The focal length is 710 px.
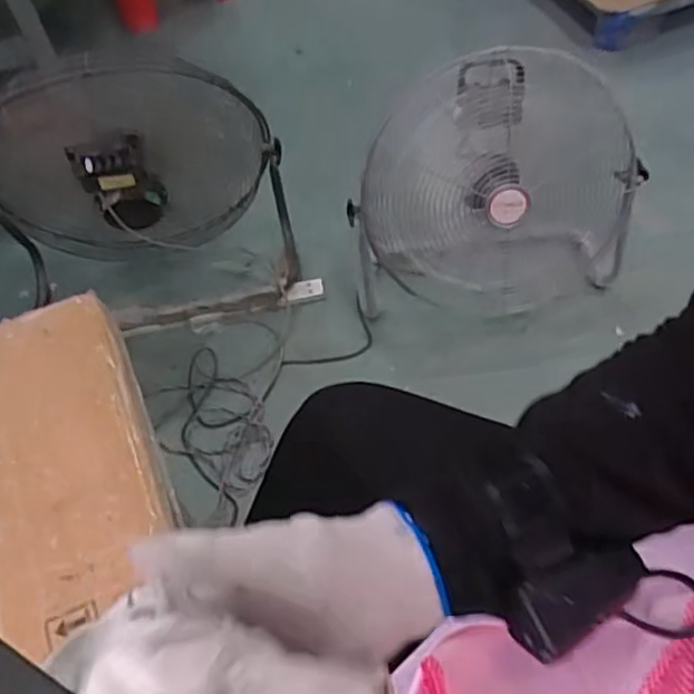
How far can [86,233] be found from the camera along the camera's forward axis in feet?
4.706

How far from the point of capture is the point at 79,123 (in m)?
1.197

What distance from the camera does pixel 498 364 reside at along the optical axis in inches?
58.16

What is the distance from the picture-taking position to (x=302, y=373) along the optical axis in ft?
4.595

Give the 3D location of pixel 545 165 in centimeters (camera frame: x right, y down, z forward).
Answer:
(33.9, -31.1, 121.0)

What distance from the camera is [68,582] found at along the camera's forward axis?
0.458 m

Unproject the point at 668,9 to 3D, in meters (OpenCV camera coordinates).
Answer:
(0.772, -0.810, 1.694)

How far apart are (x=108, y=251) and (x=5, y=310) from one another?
42.9cm

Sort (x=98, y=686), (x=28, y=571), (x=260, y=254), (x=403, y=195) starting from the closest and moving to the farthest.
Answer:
(x=98, y=686) < (x=28, y=571) < (x=403, y=195) < (x=260, y=254)

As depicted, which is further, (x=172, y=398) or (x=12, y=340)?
(x=172, y=398)

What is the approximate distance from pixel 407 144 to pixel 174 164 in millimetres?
465

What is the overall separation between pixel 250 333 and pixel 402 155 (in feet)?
1.637

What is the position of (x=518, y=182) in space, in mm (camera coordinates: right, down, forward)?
(293, -282, 1208)

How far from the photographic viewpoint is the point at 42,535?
0.476 metres

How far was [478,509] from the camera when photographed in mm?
357

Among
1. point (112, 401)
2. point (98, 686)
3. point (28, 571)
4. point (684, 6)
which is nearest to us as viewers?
point (98, 686)

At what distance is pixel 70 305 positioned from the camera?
1.877 feet

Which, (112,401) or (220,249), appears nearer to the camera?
(112,401)

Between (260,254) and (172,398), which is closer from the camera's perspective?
(172,398)

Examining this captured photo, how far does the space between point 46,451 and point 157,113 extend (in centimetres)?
95.4

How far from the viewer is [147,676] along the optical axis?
0.262 m

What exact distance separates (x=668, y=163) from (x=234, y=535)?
5.218 ft

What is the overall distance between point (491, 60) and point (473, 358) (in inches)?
23.19
